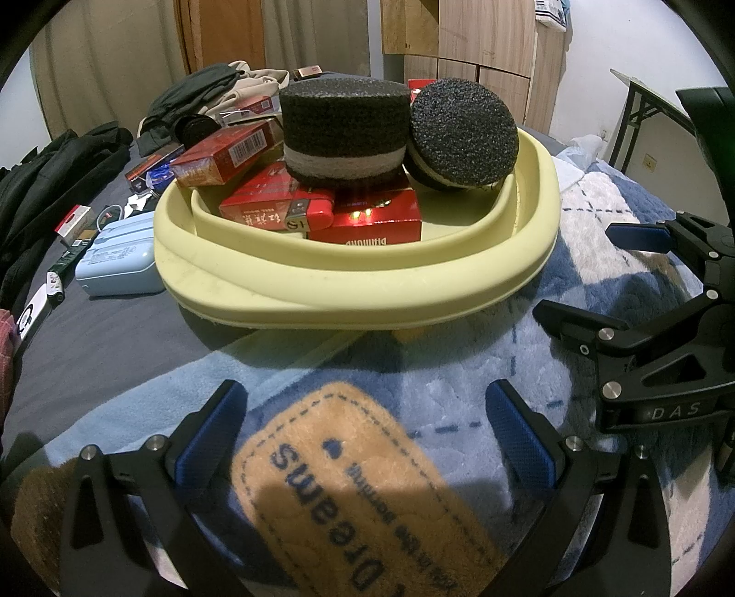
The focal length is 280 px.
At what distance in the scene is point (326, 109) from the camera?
4.04 inches

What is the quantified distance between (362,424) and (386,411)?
0.44 inches

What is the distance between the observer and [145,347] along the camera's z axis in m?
0.130

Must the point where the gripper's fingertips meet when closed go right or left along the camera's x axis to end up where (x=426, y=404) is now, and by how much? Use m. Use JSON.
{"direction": "right", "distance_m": 0.026}

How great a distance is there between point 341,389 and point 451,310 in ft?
0.188

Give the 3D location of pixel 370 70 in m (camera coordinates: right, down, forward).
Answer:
(0.055, -1.824, 1.658)

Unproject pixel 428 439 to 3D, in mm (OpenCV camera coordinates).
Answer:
(26, 55, 103)

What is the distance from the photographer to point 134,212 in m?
0.222

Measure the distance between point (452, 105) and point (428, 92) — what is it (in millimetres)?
17

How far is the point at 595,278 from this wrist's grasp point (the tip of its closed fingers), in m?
0.153

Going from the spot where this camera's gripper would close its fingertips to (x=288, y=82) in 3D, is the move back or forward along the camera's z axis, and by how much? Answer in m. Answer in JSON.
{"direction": "forward", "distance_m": 0.381}

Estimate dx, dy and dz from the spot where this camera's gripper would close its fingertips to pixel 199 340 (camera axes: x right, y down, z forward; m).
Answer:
(-0.088, -0.015, 0.003)

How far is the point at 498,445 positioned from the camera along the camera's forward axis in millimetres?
96

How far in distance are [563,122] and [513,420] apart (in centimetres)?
221.6

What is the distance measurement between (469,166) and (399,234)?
6.5cm

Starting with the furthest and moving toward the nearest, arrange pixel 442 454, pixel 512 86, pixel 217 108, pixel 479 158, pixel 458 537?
pixel 512 86
pixel 217 108
pixel 479 158
pixel 442 454
pixel 458 537

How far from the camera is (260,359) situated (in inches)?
4.93

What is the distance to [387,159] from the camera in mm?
128

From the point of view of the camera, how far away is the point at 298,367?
0.123 m

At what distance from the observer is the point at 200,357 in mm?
126

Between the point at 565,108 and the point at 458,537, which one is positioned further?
the point at 565,108

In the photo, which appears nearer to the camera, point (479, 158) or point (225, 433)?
point (225, 433)

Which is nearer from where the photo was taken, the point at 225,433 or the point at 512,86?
the point at 225,433

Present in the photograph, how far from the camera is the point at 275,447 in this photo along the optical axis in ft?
0.332

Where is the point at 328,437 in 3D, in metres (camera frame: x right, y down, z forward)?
(-0.014, 0.054, 0.104)

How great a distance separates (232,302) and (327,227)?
0.182 feet

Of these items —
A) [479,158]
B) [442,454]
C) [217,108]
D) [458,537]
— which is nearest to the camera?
[458,537]
